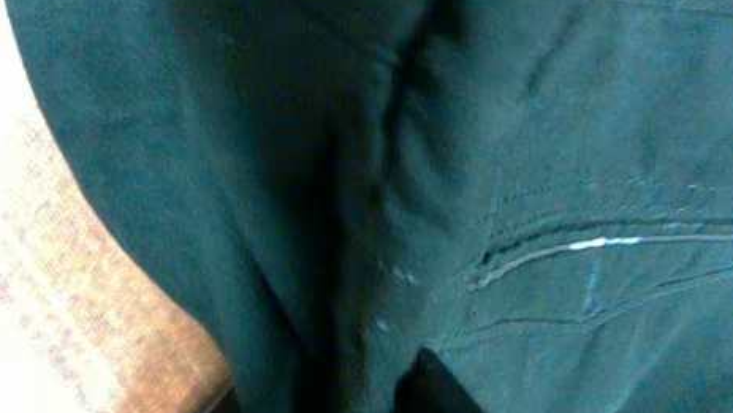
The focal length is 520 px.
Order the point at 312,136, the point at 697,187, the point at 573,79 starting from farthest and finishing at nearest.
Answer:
the point at 697,187, the point at 573,79, the point at 312,136

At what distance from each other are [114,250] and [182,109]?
33 mm

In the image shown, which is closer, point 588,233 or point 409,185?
point 409,185

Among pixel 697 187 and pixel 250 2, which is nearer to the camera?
pixel 250 2

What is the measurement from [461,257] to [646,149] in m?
0.079

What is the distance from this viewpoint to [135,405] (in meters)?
0.122

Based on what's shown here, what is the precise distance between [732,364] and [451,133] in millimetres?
157

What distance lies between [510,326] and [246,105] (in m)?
0.103

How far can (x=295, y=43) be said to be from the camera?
125 mm

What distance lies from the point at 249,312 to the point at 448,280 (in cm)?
6.1

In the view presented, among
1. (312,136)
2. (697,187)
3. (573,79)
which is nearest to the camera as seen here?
(312,136)

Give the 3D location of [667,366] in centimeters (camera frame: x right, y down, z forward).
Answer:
(11.4, 6.1, 19.9)

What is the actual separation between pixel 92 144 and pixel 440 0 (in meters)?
0.094

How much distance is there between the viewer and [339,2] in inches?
5.05

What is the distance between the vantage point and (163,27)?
108 mm

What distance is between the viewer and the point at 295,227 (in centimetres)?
12.1

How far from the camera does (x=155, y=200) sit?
4.22 inches

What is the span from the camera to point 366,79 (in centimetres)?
13.3

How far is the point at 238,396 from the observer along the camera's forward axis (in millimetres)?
74

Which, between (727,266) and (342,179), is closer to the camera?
(342,179)

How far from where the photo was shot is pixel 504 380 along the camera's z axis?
161 mm

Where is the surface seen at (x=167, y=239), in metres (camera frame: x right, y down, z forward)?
(-0.042, 0.007, 0.108)

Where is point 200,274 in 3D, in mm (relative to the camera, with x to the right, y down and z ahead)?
(-36, 15, 110)
